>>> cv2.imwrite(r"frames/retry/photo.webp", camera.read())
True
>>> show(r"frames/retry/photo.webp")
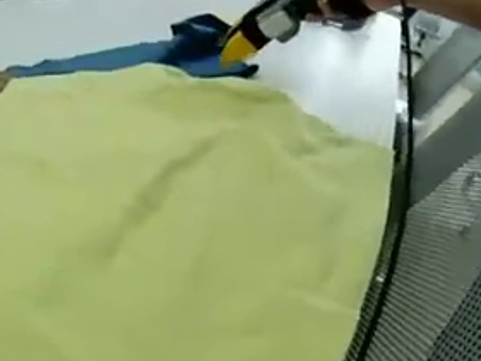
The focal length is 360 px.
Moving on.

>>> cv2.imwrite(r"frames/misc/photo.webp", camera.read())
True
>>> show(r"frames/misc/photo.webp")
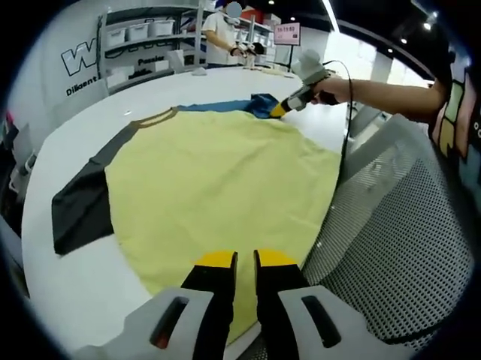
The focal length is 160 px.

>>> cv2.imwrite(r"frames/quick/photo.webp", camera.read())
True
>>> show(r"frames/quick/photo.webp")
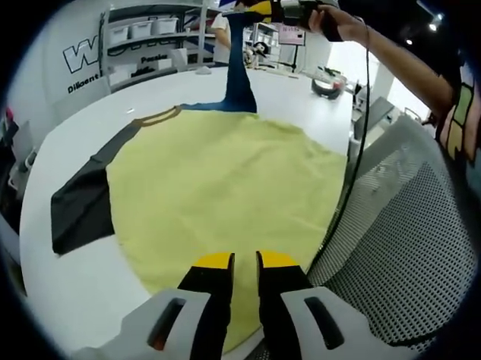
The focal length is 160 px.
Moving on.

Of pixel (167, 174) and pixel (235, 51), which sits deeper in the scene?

pixel (235, 51)

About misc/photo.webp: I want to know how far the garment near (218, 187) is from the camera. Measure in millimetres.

199 mm

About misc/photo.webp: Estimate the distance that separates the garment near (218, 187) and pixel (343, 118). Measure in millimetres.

572 mm

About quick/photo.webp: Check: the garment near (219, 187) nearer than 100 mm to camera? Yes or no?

no

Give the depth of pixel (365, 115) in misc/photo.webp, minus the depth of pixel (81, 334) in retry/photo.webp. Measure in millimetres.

621 mm

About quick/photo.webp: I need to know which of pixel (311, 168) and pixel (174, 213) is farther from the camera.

pixel (311, 168)

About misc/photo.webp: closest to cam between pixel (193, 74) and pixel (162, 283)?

pixel (162, 283)

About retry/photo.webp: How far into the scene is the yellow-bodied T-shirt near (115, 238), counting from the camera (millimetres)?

184 mm

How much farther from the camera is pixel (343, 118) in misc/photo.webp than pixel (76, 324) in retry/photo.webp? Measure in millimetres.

360 mm

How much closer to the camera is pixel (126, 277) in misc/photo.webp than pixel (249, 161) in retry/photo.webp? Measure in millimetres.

158 mm

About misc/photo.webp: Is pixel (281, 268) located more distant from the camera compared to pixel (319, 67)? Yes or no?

no

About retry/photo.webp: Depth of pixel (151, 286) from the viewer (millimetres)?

165 mm

